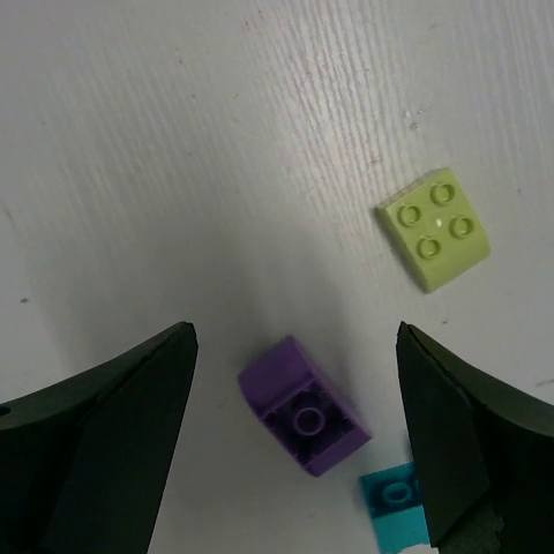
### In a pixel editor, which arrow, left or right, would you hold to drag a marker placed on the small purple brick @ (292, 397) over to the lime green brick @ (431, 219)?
right

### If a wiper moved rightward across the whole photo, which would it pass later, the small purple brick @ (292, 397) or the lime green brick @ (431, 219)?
the lime green brick

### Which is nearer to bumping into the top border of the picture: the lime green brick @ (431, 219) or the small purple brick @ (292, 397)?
the lime green brick

